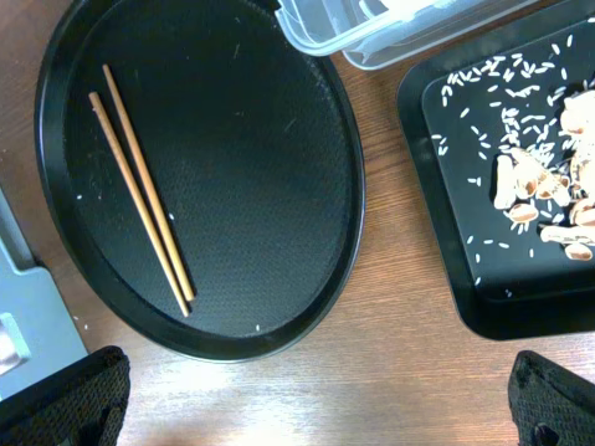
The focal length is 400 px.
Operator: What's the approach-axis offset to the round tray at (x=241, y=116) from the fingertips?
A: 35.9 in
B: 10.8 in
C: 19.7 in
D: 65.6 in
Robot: B
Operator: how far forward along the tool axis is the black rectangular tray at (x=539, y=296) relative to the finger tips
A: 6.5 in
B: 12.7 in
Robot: A
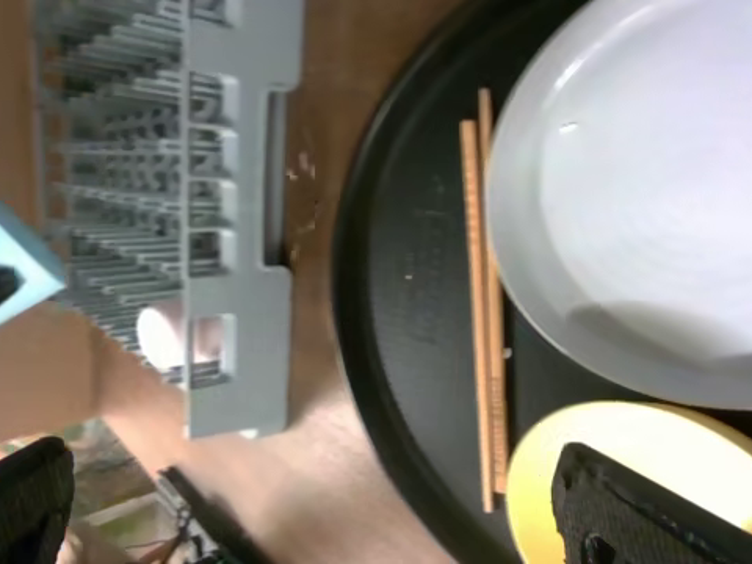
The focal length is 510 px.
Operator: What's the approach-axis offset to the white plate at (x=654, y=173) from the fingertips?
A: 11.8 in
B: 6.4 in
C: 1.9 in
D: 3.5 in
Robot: B
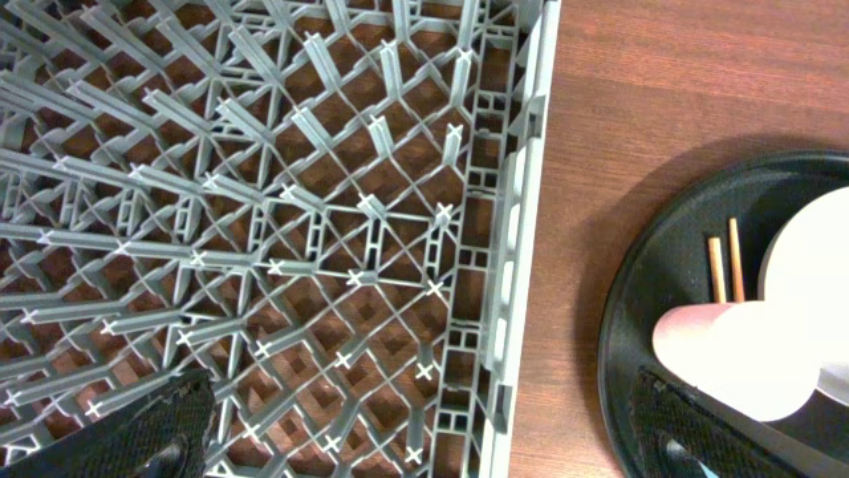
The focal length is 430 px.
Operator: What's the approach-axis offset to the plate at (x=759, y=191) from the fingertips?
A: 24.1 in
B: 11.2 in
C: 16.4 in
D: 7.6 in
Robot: B
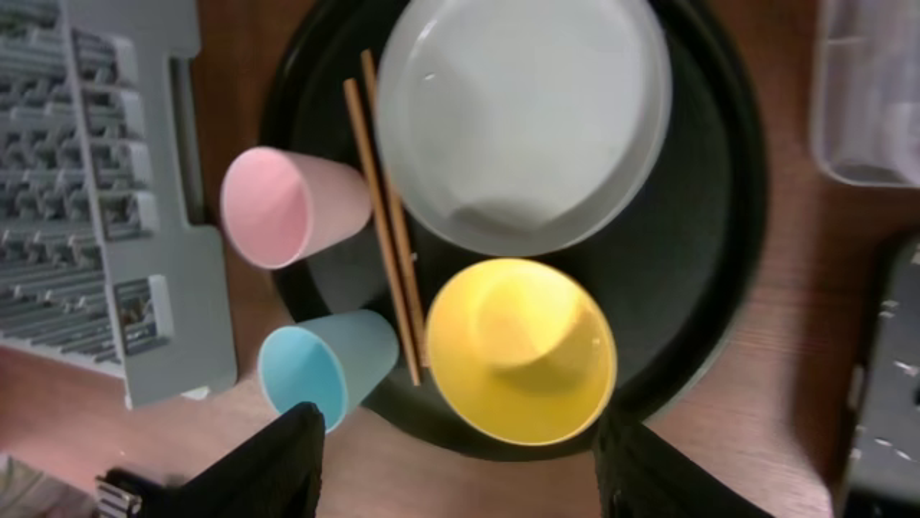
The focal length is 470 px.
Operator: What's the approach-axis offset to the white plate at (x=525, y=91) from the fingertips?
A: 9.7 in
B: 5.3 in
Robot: A
